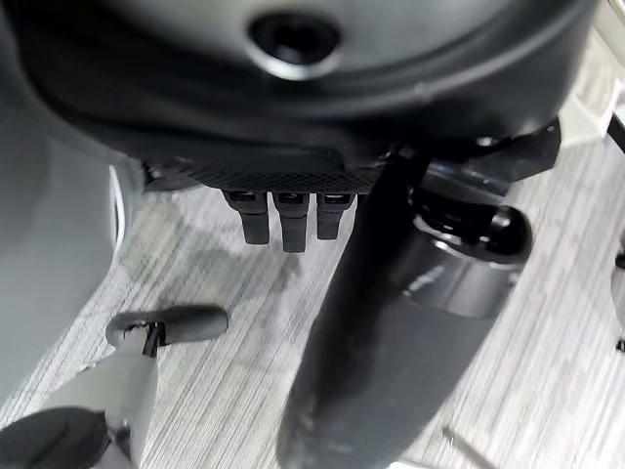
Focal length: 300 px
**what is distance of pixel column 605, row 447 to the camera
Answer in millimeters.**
Around 971 mm.

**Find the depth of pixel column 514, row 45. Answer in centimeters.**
Depth: 4.1 cm.

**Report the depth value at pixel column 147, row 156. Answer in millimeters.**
65 mm from the camera.

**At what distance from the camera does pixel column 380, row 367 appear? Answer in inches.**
Looks like 2.6 in.

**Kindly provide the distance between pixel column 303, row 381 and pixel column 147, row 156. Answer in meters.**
Best guess: 0.069 m.

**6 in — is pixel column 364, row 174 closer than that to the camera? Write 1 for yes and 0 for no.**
1

